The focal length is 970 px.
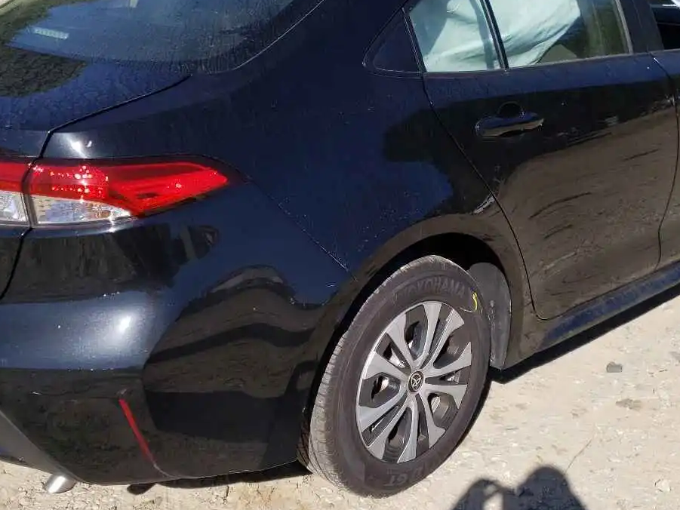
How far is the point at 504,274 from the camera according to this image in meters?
3.03

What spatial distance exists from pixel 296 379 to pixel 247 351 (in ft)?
0.61

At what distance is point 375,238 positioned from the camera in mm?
2510

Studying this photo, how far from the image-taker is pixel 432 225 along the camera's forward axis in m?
2.66

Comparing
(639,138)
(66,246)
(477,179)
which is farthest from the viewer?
(639,138)

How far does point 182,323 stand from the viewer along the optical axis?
2232 mm

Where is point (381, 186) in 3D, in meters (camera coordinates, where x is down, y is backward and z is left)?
(-0.18, -2.54, -0.11)

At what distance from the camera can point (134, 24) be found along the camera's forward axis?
272 cm

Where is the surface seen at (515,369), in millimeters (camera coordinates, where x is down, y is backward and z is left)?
(426, -3672, -657)

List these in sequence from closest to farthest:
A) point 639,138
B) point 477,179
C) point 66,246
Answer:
1. point 66,246
2. point 477,179
3. point 639,138

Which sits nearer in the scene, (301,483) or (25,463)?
(25,463)

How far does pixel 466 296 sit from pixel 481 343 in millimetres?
198

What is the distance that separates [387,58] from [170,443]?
117cm

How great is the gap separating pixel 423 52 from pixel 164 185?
94cm

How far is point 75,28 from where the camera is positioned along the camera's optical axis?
2.77m

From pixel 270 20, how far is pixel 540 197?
1020 mm

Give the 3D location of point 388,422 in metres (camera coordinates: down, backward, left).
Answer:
(0.48, -2.80, -0.14)

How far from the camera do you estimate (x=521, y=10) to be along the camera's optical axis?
3.11m

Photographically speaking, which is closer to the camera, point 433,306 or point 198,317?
point 198,317

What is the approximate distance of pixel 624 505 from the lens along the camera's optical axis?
2939mm

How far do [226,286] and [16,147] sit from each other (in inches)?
22.4

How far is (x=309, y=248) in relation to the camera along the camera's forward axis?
239 centimetres

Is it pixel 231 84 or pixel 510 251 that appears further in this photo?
pixel 510 251
